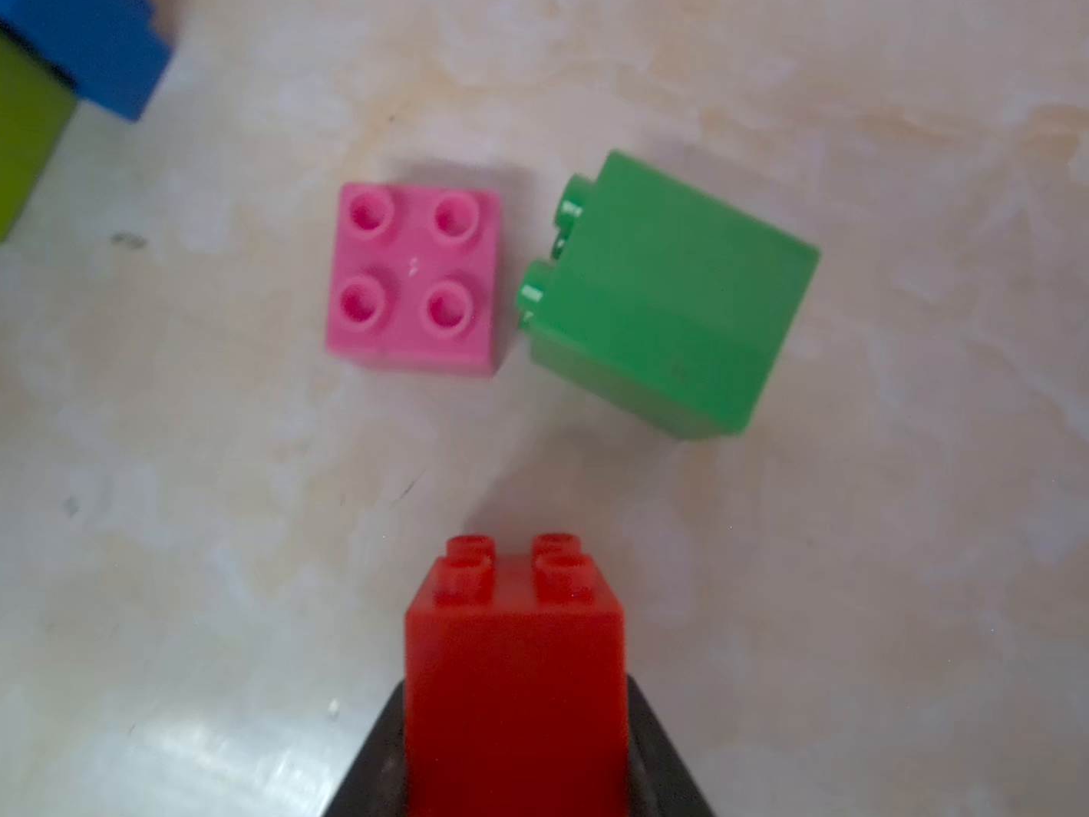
1. Across the image, toward the pink brick at pixel (410, 309), which way does the green brick at pixel (661, 305) need to go? Left or right?
left
2. Is a gripper opening of 20mm too small to fit around the pink brick at pixel (410, 309)?
yes
